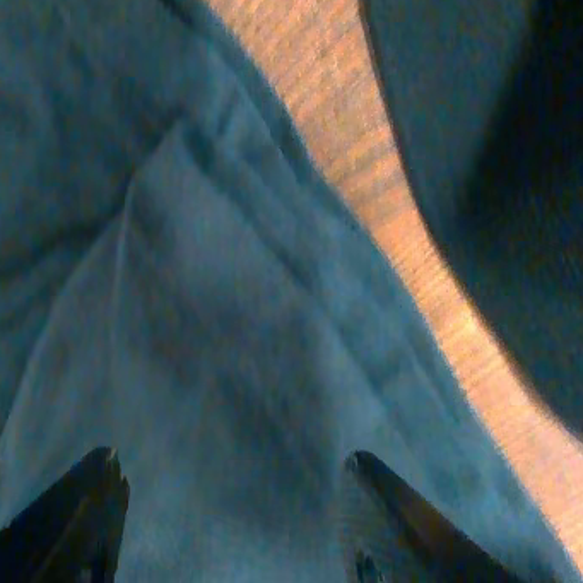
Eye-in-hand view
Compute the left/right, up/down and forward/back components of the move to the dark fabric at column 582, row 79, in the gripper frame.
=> right: 2.3 in, up: 2.5 in, forward: 1.0 in
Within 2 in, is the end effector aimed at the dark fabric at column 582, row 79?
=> no
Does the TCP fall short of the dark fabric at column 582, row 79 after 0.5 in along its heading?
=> yes
